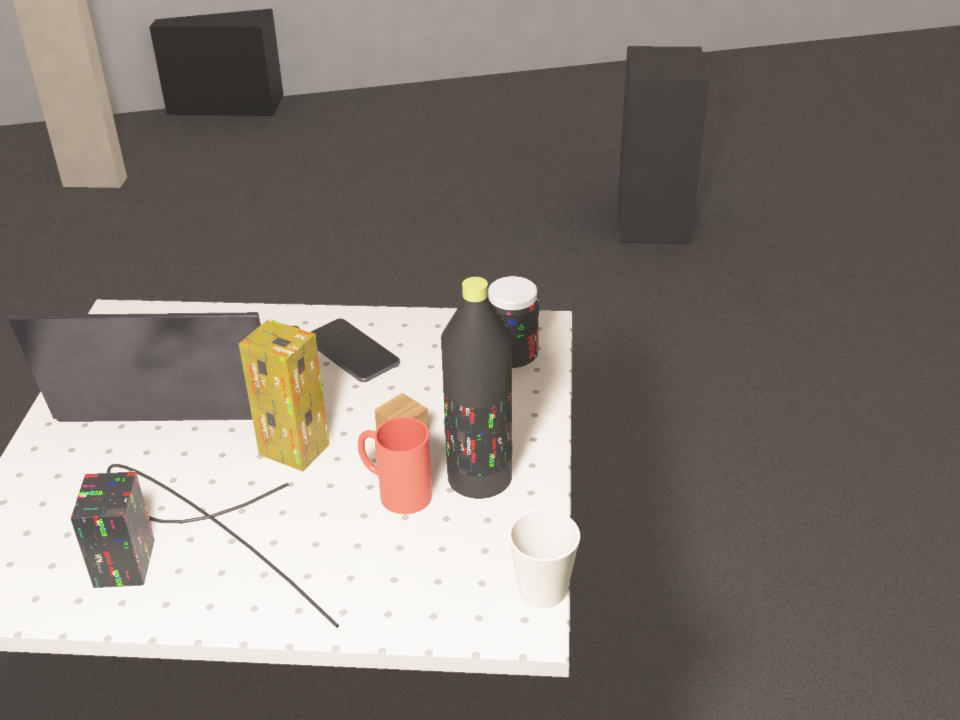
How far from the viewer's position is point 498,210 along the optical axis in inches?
151.77

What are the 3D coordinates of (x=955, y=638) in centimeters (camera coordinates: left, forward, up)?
(-99.8, 237.2, -58.5)

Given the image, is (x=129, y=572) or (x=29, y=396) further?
(x=29, y=396)

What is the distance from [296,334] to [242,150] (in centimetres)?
295.6

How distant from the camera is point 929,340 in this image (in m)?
3.214

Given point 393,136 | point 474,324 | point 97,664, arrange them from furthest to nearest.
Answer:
1. point 393,136
2. point 97,664
3. point 474,324

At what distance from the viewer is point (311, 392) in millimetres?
1506

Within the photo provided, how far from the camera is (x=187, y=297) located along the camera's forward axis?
3.461 m

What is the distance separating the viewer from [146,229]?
12.453 ft

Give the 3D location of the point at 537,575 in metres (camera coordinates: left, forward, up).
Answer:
(-0.066, 1.301, -0.248)

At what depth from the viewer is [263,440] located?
1550 millimetres

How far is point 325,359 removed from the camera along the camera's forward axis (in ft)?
5.745

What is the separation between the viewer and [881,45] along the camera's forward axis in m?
4.960

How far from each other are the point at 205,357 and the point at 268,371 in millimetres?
129

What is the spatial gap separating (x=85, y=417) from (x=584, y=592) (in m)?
1.250

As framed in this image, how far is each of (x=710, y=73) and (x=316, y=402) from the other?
3.662 meters

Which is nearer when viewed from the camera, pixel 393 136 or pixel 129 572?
pixel 129 572
